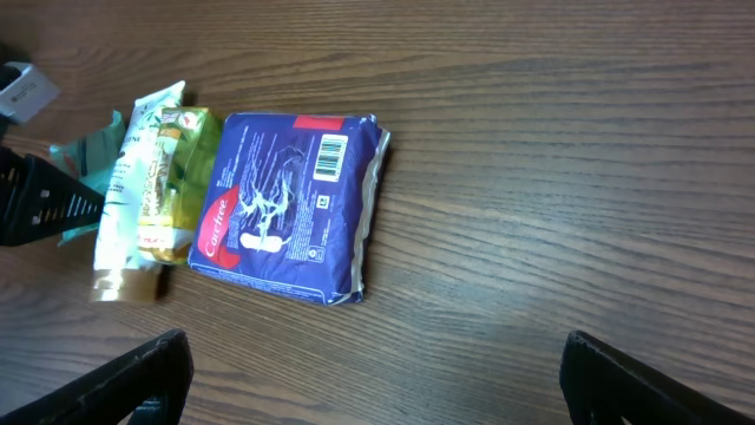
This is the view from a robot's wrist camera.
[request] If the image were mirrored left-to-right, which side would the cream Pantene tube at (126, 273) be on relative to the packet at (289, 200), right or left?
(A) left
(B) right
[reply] (B) right
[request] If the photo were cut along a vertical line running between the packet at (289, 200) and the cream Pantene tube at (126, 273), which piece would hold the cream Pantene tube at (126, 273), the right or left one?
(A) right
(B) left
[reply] (B) left
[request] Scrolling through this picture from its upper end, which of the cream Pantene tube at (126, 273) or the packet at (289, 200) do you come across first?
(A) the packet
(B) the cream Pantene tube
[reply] (A) the packet
